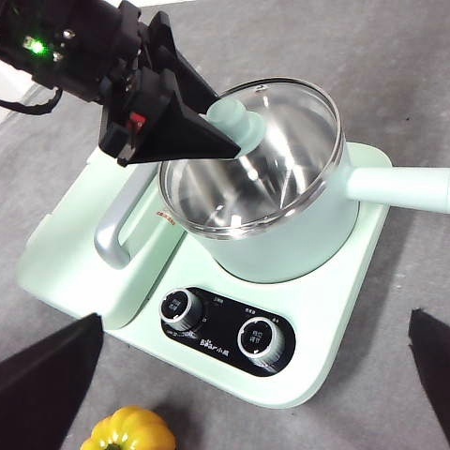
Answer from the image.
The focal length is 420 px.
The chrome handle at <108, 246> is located 29 centimeters from the end effector's fingertips.
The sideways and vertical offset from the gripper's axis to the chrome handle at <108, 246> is 13 centimeters left and 9 centimeters down.
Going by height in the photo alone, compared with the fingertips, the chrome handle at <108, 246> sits higher.
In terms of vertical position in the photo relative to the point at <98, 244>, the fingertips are further down.
